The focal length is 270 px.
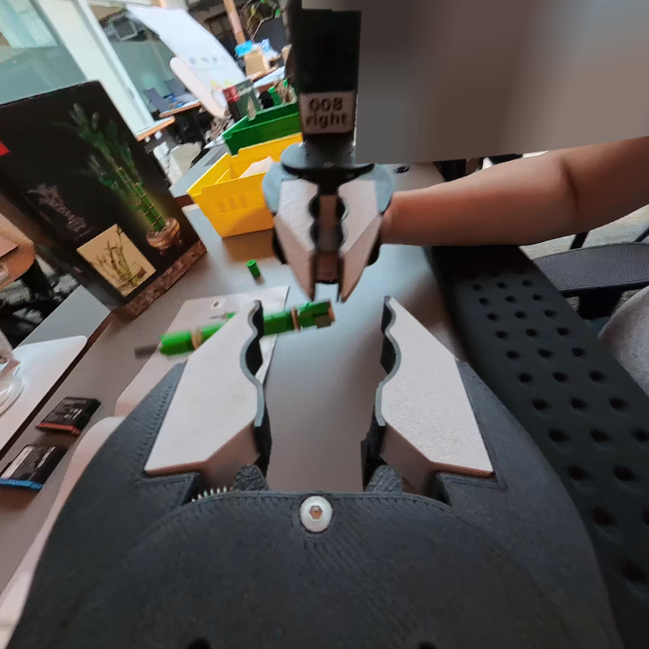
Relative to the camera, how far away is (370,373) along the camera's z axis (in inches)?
10.45

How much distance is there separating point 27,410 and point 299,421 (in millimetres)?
360

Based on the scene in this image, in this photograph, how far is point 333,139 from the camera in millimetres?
223

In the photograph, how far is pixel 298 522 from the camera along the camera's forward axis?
1.94 inches

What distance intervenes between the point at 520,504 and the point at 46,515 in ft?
1.22

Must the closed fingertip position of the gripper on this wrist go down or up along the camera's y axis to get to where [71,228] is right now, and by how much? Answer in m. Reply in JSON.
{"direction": "up", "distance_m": 0.110}

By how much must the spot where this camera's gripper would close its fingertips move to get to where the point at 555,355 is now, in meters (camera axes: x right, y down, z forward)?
(0.181, 0.038, 0.060)

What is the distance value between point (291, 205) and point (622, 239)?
67.48 inches

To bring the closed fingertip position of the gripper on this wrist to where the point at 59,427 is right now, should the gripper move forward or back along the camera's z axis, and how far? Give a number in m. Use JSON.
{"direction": "forward", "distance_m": 0.144}

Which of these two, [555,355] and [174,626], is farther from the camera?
[555,355]

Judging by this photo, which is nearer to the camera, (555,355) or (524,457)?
(524,457)

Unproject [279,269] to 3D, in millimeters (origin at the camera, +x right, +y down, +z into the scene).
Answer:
(-71, -88, 433)

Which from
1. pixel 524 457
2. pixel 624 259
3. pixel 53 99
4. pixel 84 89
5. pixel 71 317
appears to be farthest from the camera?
pixel 71 317

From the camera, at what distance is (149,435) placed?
0.225ft

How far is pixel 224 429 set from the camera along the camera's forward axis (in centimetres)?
7.0

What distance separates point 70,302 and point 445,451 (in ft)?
2.32

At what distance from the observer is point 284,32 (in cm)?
440.8

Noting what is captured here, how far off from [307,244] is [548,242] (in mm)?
1359

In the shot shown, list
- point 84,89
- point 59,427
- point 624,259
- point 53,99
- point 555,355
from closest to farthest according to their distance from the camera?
point 555,355 → point 59,427 → point 53,99 → point 84,89 → point 624,259

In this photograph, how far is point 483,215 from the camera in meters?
0.29

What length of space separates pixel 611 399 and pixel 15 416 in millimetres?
604

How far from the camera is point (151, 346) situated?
37.5 centimetres

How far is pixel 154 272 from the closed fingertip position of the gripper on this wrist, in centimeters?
41.8

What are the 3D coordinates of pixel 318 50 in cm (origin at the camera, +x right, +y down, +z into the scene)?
(-0.3, -16.8, 16.7)

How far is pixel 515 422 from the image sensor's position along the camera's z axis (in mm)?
71

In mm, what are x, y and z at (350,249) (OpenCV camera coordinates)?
(14, -40, 146)

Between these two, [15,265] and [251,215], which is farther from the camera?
[251,215]
